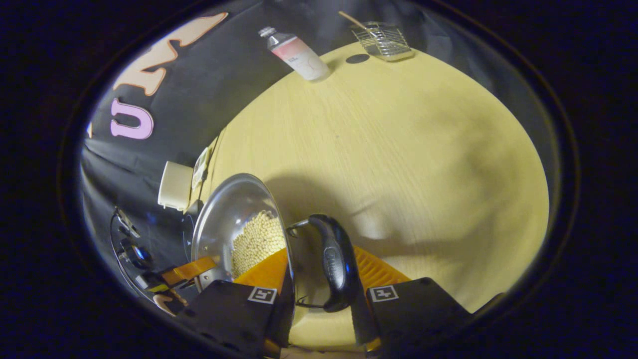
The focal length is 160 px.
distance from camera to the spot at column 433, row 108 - 14.8 centimeters
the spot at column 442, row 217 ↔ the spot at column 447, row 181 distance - 4.3 centimeters
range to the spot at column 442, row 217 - 12.3 centimeters
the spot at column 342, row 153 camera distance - 20.5 centimeters
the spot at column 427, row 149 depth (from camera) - 14.7 centimeters
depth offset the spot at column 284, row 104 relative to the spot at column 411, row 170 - 16.4 centimeters
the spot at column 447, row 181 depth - 12.8 centimeters
